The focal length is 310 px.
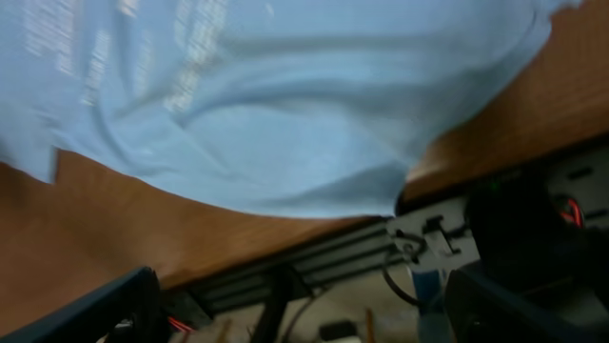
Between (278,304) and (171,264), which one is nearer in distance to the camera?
(278,304)

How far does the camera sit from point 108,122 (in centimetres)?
37.0

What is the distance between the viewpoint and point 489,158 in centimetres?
25.7

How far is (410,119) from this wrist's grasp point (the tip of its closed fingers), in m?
0.223

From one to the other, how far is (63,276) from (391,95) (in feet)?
2.148

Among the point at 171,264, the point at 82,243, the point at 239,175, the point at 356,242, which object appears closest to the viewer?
the point at 356,242

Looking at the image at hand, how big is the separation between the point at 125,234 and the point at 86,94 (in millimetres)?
212

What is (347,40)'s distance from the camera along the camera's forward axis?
26.4 cm

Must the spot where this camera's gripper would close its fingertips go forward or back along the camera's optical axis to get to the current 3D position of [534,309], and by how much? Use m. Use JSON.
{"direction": "back", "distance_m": 0.029}

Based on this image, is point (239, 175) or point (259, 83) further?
point (239, 175)

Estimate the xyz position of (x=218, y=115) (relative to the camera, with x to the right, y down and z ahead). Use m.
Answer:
(-0.088, -0.058, 0.327)

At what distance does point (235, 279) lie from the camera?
1.341 ft

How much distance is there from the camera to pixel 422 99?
0.877 ft

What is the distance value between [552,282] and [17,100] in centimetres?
57.2

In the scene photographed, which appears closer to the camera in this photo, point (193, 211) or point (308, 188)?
point (308, 188)

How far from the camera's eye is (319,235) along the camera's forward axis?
0.364 m

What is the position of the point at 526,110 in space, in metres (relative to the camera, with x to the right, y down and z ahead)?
(0.183, -0.048, 0.249)

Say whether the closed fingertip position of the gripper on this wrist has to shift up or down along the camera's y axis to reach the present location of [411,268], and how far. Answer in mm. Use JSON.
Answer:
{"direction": "down", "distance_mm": 67}

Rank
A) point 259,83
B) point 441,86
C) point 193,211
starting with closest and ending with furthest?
point 441,86
point 259,83
point 193,211

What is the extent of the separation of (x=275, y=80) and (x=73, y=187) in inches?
14.21

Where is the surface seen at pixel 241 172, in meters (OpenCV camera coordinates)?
(-0.069, 0.003, 0.354)

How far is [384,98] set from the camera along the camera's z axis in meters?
0.276

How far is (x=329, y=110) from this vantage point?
295 mm

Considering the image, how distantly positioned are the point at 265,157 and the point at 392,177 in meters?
0.134

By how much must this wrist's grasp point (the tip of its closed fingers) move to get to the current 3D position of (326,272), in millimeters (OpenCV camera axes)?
(29, 85, 265)

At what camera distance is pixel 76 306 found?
0.066m

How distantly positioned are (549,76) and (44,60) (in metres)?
0.515
